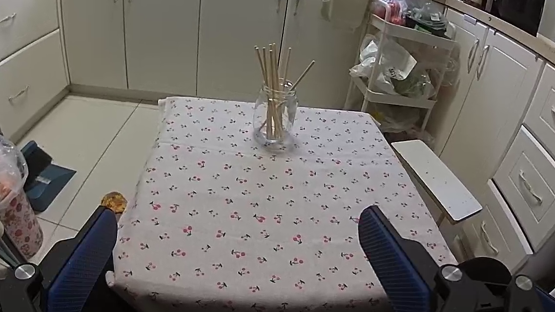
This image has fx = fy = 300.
Prompt: Depth estimate for the jar at <277, 103>, please. Answer in inches.
Response: approx. 22.7 inches

Prompt: For a two-finger grasp, how wide is the jar at <277, 103> (inches)?
Response: approx. 3.4 inches

Prompt: Camera distance of the cherry-print cloth at <239, 237> (inches)?
Response: approx. 16.3 inches

